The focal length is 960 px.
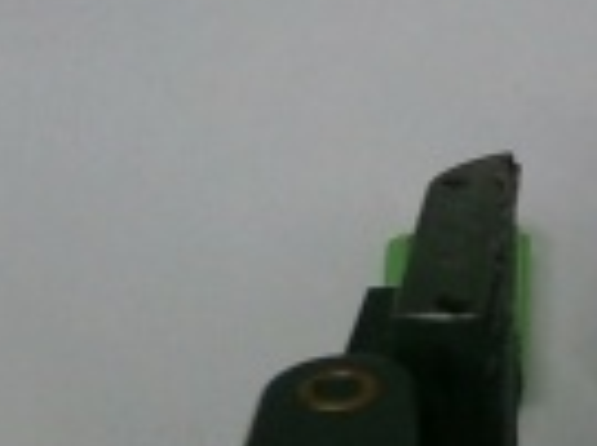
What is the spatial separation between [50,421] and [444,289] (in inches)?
3.10

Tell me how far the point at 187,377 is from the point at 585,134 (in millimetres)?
64

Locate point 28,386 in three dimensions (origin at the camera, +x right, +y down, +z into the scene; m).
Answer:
(-0.034, 0.022, 0.143)

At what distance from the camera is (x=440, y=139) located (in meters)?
0.141

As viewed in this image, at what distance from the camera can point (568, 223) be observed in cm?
13.0

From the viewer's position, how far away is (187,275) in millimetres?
143

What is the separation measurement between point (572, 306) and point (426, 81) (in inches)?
1.65

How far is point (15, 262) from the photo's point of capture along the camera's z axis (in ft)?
0.496

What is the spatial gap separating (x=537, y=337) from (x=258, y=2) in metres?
0.072

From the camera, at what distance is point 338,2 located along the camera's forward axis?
0.155 metres

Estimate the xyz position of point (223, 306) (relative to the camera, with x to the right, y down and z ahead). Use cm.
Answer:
(-0.9, 1.1, 13.9)

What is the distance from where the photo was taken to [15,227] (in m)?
0.154

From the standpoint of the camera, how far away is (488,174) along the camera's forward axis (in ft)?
0.317

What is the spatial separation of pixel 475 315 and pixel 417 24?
3.37 inches

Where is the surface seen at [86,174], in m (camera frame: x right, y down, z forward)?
(-0.030, -0.007, 0.154)

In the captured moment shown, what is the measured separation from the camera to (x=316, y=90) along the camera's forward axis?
0.150 meters

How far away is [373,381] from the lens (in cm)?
7.3
